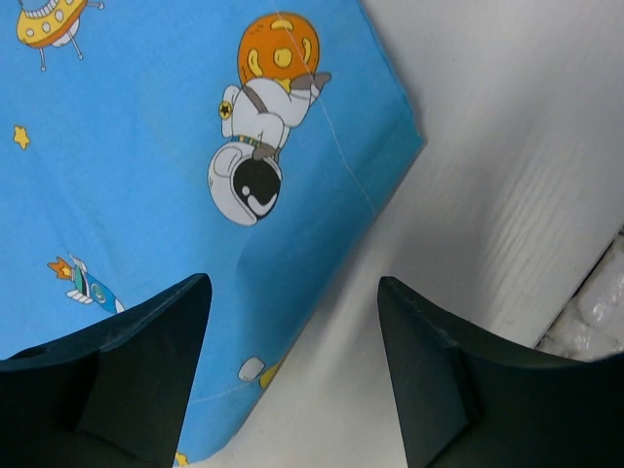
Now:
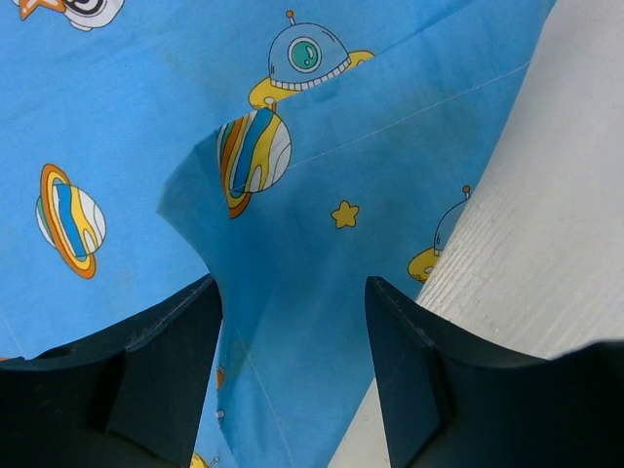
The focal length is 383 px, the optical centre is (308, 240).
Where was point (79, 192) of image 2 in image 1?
out of view
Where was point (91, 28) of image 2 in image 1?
out of view
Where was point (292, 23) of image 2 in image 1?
out of view
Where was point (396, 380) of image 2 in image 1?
on the gripper
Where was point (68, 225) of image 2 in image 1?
out of view
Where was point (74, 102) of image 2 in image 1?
out of view
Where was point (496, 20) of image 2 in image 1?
out of view
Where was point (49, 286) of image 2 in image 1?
out of view
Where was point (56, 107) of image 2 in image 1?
out of view
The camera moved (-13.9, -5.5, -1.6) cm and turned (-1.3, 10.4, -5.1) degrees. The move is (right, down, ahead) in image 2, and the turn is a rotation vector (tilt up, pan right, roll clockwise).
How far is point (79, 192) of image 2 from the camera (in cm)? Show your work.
In image 1: out of view, so can't triangulate
Estimated depth ≈ 19.0 cm
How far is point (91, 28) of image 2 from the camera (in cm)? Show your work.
In image 1: out of view, so can't triangulate
Estimated depth ≈ 17.1 cm
